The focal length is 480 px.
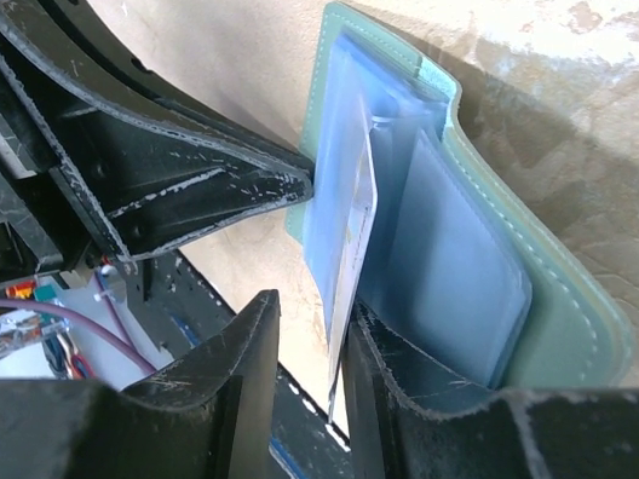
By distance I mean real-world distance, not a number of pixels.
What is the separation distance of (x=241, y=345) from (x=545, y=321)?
0.208 feet

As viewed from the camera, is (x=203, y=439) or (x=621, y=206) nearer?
(x=203, y=439)

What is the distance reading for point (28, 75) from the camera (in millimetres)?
147

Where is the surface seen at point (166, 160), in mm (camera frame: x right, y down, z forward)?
(-58, -30, 179)

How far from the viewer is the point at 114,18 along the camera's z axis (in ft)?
1.007

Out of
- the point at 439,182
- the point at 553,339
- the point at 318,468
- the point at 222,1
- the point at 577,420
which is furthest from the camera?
the point at 318,468

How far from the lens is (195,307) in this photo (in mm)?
343

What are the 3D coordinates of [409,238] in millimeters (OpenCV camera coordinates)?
(25, 0, 133)

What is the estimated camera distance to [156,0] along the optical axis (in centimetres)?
26.1

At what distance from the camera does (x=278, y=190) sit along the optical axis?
192 millimetres

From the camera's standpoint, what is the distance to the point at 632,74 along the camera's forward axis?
0.112 m

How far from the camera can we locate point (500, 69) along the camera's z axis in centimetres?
13.4

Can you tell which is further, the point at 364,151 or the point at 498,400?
the point at 364,151

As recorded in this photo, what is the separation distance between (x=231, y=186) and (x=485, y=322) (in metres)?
0.116

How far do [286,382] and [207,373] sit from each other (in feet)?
0.670

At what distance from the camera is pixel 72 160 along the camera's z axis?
16.2 centimetres

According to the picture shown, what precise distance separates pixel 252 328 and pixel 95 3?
31.6 cm

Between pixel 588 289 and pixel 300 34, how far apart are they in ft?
0.471

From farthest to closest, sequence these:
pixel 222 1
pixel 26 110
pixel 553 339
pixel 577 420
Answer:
pixel 222 1 → pixel 26 110 → pixel 553 339 → pixel 577 420

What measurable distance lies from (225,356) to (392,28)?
12.0cm

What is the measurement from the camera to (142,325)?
43.6 centimetres

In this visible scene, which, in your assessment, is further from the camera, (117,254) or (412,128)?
(117,254)

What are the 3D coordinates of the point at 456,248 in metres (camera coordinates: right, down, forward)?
(0.033, 0.002, 0.116)
